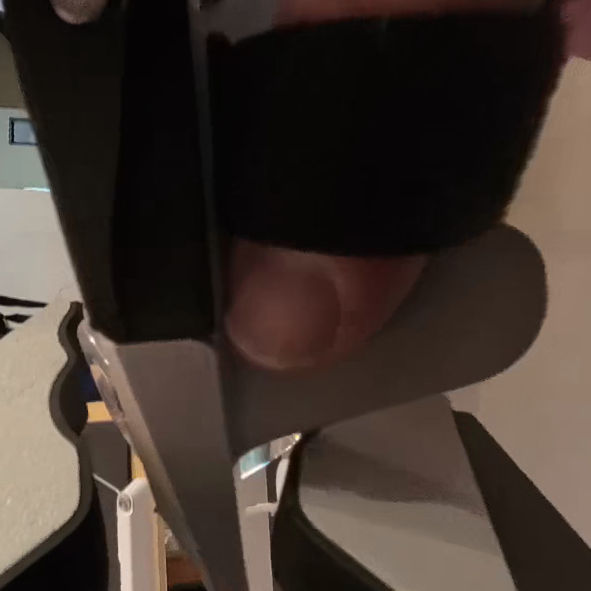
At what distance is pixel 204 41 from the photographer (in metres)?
0.060

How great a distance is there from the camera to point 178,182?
0.184 feet

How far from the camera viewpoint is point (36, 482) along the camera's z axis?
6.8cm

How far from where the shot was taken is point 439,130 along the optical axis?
0.180 ft

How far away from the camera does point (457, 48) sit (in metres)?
0.052

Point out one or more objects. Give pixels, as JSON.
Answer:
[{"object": "block", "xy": [260, 455]}]
